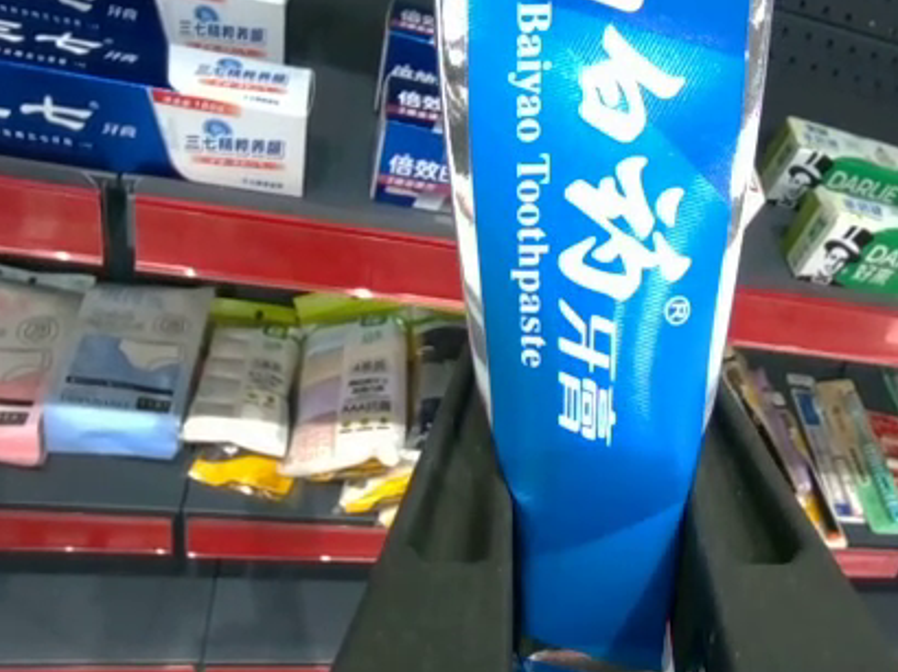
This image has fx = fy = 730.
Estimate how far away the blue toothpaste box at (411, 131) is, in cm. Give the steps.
True size ~ 6.9 cm
Endpoints: (411, 77), (411, 206)
Size in the image = 206 - 77 = 129 px
Depth = focal length * true size / size in the image = 730 * 6.9 / 129 = 39.0 cm
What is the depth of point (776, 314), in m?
0.477
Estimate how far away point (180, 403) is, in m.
0.720
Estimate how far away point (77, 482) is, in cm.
69.5
